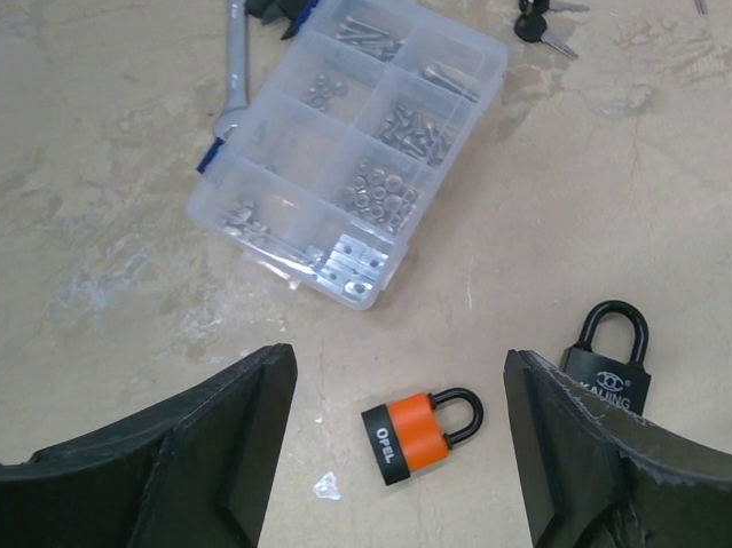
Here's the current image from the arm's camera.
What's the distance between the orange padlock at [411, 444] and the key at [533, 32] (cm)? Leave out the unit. 30.8
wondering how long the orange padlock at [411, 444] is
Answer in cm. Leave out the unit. 7.1
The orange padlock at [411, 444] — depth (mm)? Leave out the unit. 291
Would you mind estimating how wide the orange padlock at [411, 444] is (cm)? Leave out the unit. 4.1
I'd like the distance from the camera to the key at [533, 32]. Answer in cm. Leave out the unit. 36.9
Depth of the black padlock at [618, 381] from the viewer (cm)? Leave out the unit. 29.2
